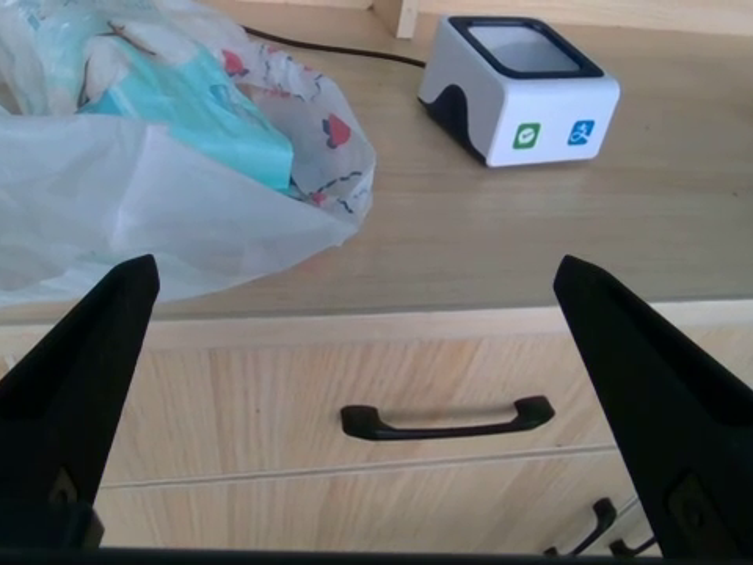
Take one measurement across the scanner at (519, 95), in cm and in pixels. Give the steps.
True size ≈ 13.3 cm
Edges: (427, 67), (610, 123)
Size in pixels = √((610 − 427)² + (123 − 67)²) = 191 px
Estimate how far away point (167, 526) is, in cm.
37.6
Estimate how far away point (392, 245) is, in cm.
29.4
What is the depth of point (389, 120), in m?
0.40
